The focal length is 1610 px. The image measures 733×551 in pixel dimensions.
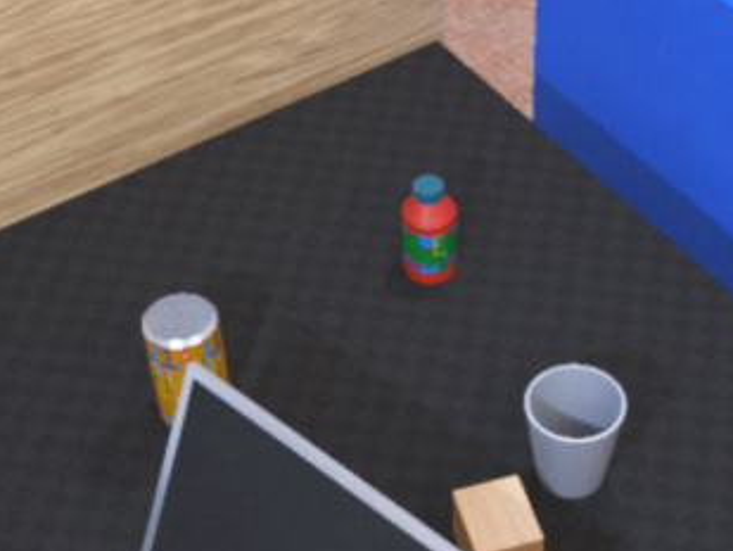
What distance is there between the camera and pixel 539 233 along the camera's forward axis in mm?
1672

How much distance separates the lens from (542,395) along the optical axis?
1416 mm

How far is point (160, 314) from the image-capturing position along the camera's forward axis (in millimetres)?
1445

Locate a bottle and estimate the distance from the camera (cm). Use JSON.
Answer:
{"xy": [430, 231], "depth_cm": 157.7}

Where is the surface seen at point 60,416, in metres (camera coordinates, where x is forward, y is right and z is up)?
(1.528, -0.283, -0.132)

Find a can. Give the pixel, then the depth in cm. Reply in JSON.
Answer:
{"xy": [181, 343], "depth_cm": 142.1}

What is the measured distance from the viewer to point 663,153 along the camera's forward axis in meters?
1.899

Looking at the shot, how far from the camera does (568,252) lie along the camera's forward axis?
1.650 meters

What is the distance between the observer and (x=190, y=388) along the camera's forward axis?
1299 mm

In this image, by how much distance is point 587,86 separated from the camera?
198.3 cm

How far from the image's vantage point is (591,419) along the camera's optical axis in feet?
4.719

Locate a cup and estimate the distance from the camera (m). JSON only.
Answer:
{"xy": [572, 414], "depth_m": 1.444}
